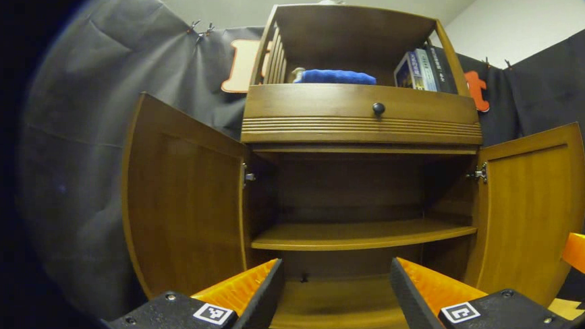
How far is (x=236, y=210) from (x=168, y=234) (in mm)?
185

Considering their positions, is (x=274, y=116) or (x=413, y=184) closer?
(x=274, y=116)

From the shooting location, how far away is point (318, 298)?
1.888 ft

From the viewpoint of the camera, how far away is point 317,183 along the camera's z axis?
732 mm

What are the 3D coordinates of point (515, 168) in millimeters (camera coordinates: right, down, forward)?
(409, 10, 240)

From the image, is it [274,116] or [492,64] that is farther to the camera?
[492,64]

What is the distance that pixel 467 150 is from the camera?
1.204ft

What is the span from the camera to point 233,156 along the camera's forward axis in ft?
1.220

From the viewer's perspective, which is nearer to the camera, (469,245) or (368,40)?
(469,245)

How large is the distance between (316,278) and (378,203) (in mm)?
412

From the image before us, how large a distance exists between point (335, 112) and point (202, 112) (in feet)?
2.029

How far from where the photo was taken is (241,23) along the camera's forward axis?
1194 mm

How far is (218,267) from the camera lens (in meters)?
0.287

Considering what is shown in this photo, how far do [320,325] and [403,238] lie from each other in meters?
0.352

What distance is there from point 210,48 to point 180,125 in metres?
0.893

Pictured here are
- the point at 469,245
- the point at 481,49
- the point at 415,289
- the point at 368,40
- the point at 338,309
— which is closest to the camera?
the point at 415,289

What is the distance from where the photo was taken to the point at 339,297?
567mm

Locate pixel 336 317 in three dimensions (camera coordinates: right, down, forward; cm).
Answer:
(9.1, 48.3, 44.8)

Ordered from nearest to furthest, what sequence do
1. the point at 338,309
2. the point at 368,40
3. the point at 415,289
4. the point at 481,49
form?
1. the point at 415,289
2. the point at 338,309
3. the point at 368,40
4. the point at 481,49

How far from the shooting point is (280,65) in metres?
0.731

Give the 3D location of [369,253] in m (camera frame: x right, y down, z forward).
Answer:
(0.273, 0.383, 0.709)

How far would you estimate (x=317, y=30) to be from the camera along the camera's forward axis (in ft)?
2.104
